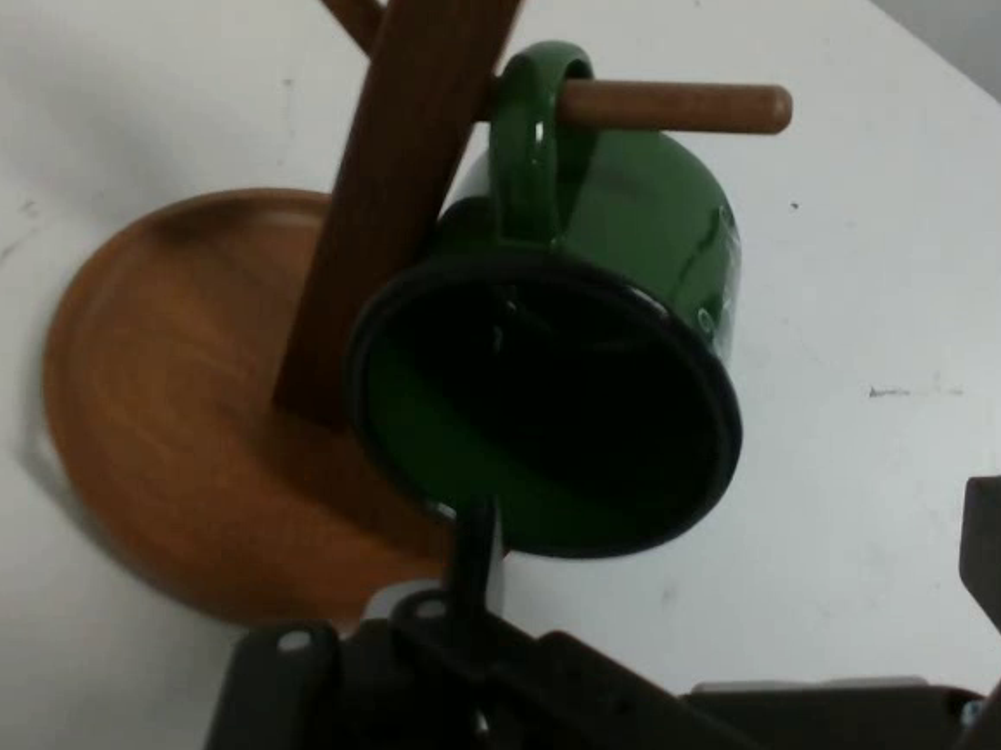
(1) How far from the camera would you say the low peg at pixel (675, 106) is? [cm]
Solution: Roughly 20.0 centimeters from the viewpoint.
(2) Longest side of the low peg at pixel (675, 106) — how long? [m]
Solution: Best guess, 0.045 meters.
